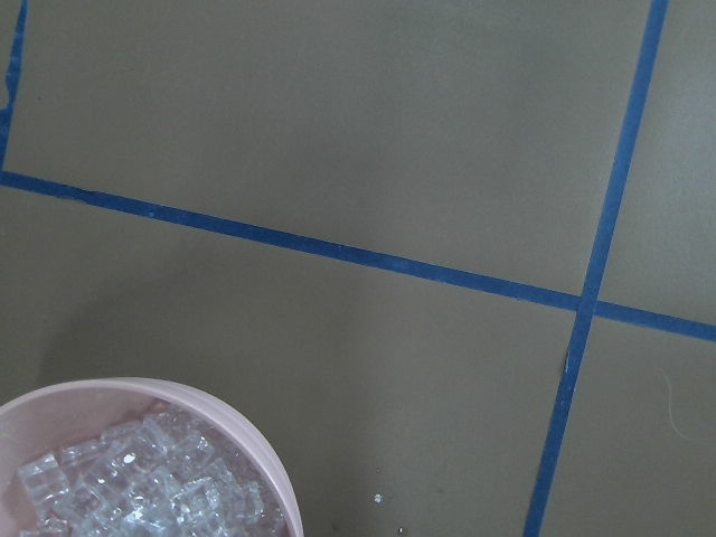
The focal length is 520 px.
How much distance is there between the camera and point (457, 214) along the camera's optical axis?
333 mm

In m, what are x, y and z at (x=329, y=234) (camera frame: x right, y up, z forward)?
(-0.020, 0.021, 0.339)

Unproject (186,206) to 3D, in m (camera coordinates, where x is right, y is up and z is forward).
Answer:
(-0.115, 0.040, 0.344)

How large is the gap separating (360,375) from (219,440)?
9.6 centimetres

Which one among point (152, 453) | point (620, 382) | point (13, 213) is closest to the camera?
point (152, 453)

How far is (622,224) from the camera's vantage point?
32.8 centimetres

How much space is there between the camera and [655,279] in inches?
12.89

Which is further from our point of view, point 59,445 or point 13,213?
point 13,213

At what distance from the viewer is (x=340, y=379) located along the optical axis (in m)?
0.34

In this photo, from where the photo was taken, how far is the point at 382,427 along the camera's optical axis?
13.41 inches

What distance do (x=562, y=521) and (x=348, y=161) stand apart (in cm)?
27.3

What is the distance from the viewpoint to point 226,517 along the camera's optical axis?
29.6 centimetres

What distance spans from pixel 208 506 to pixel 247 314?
11.6cm

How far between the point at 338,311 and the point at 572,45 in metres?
0.23

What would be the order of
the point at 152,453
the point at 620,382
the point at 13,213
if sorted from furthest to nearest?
the point at 13,213
the point at 620,382
the point at 152,453

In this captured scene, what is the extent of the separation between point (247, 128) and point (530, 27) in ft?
0.63

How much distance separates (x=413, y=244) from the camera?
0.34 metres

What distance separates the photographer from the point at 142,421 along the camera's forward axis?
1.051ft

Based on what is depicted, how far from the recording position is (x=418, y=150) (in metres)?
0.33

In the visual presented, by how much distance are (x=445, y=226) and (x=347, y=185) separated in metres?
0.07

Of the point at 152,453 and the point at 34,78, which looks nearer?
the point at 152,453

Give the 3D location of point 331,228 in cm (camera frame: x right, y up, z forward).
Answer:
(-1.8, 2.5, 33.9)

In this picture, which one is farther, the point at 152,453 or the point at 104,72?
the point at 104,72
